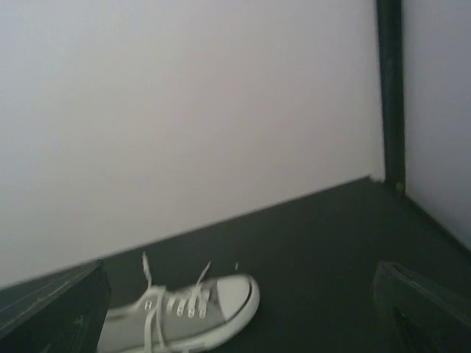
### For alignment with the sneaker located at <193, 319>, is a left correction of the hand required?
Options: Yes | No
Yes

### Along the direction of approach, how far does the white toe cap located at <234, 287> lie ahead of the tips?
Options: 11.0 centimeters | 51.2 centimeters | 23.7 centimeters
23.7 centimeters

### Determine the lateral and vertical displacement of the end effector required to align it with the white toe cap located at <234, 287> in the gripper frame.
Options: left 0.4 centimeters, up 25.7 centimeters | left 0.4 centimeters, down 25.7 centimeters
left 0.4 centimeters, down 25.7 centimeters

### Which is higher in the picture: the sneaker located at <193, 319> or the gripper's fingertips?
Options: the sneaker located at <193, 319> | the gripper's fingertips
the gripper's fingertips

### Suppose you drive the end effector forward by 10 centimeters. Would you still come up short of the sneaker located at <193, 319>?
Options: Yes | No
Yes

